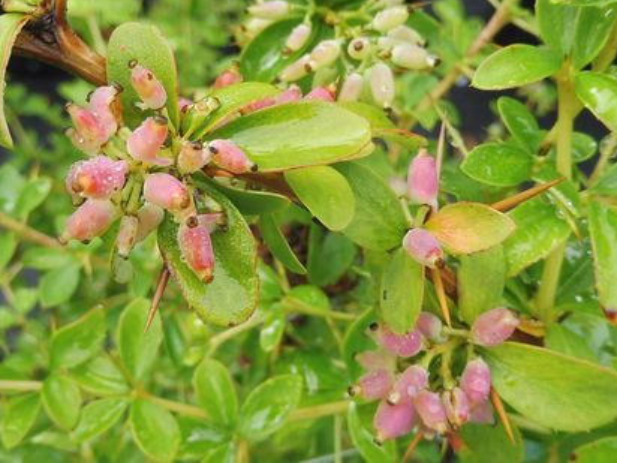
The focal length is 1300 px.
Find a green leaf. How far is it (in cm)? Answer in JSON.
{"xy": [298, 135], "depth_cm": 17.9}
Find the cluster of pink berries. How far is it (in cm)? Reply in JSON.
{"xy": [143, 174], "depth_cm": 17.9}
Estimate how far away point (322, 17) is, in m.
0.261
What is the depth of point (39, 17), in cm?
18.3
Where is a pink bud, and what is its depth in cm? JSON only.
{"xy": [196, 249], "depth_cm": 17.6}
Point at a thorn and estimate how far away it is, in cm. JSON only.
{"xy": [502, 415], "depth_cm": 20.0}
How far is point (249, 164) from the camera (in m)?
0.177
